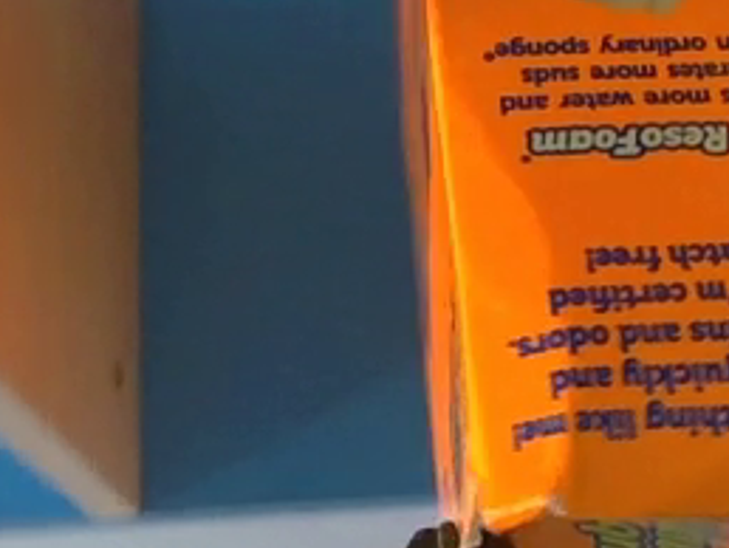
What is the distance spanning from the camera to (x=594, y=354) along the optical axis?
0.340ft

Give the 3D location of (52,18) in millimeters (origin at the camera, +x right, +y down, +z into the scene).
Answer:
(-72, -58, 276)

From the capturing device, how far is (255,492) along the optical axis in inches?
13.24

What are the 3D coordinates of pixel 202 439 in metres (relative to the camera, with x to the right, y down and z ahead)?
(-0.049, 0.051, 0.343)

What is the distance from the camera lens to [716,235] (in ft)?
0.34

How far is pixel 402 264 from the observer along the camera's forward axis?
36.4 cm

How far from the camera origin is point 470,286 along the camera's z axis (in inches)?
4.22

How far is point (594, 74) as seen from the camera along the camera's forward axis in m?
0.11

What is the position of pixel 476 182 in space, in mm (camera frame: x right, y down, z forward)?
(11, -9, 110)

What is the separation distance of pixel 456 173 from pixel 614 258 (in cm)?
1.7

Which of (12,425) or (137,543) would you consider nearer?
(12,425)

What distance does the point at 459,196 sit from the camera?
0.360ft

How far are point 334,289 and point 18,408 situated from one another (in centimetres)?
14.8

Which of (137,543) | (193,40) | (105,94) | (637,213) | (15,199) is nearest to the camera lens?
(637,213)

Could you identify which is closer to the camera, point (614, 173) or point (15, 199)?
point (614, 173)

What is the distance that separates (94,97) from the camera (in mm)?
317

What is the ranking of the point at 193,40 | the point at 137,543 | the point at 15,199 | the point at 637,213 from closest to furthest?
1. the point at 637,213
2. the point at 15,199
3. the point at 193,40
4. the point at 137,543

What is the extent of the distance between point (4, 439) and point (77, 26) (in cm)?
11.1

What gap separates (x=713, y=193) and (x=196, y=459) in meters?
0.26

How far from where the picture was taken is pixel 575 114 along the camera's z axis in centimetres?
11.0

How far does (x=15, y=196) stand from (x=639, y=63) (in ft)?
0.51

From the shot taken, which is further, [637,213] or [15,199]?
[15,199]

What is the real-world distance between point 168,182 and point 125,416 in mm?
88
